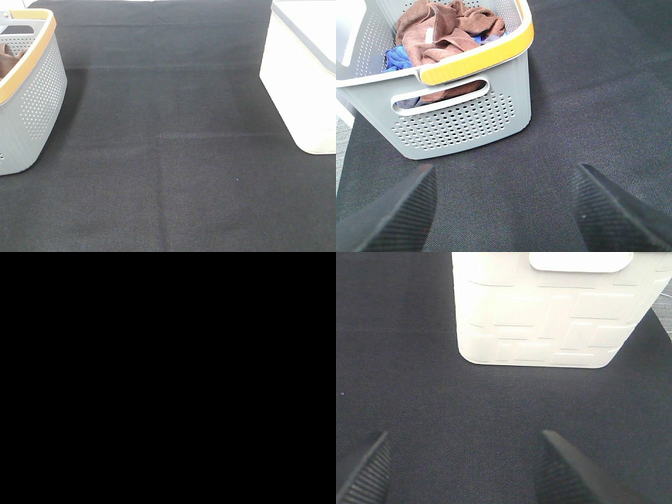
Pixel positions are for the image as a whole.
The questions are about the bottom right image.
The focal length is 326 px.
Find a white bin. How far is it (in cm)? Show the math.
Position in the image: (540, 315)
Edge pixels: (454, 296), (658, 296)
Apparent size = 658 - 454 = 204 px
Actual size ≈ 21.0 cm
Distance from the camera = focal length × actual size / apparent size = 326 × 21.0 / 204 = 33.6 cm
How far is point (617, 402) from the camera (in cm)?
41.6
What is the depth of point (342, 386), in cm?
41.8
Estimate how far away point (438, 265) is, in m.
0.591
